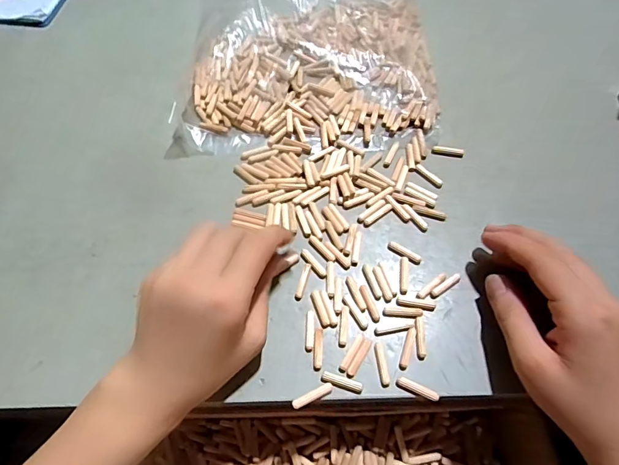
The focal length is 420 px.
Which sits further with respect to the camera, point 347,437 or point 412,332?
point 347,437

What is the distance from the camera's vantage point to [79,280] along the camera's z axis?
343 mm

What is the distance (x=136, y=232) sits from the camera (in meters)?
0.362

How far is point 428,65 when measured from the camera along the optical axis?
45.5cm

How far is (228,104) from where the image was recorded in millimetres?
430

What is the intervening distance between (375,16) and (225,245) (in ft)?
1.176

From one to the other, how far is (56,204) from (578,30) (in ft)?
2.002

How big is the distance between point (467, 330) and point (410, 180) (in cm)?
14.4

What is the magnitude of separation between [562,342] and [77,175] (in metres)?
0.413

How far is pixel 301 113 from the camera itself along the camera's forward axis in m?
0.423

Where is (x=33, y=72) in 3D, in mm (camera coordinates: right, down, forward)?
(-304, -176, 462)

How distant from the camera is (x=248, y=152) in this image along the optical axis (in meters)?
0.401

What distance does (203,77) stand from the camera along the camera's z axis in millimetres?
445

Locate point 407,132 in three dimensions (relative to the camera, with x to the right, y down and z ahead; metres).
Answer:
(0.097, -0.099, 0.413)

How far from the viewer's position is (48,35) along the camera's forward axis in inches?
19.58

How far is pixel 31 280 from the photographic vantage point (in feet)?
1.125

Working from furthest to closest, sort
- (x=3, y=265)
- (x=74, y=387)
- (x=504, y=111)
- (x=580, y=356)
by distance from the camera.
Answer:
(x=504, y=111) > (x=3, y=265) > (x=74, y=387) > (x=580, y=356)

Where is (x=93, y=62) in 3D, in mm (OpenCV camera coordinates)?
(-243, -191, 472)

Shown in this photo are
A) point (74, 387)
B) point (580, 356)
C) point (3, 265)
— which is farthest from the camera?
point (3, 265)

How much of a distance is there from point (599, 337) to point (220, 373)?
0.759 ft

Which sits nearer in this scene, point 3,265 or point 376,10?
point 3,265

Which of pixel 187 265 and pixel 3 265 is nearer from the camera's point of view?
pixel 187 265

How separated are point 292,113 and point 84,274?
239 mm
